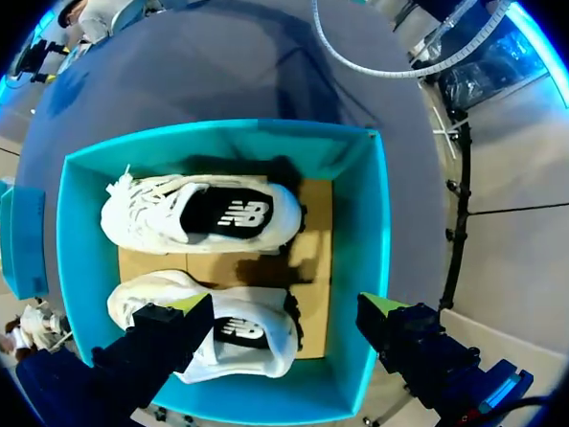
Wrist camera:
Input: Could you check which is nearer to the camera, the teal shoebox at (377, 233) or the surface at (402, 127)?
Output: That's the teal shoebox at (377, 233).
Input: Estimate the real-world distance between the teal shoebox at (377, 233) and the surface at (402, 127).
Output: Roughly 28 cm.
Input: From where this photo was taken, how far away is the surface at (184, 140)?
Output: It's roughly 16 cm from the lens.
Input: Given 10 cm, is the surface at (240, 303) nearer the camera than that? Reply YES or NO.
Output: NO
Input: Determine whether the surface at (450, 146) or the surface at (359, 59) is closer to the camera.
Output: The surface at (359, 59) is the nearer one.
Input: Is the gap between the camera and the surface at (371, 264) smaller than 7 cm? Reply YES or NO.
Output: NO
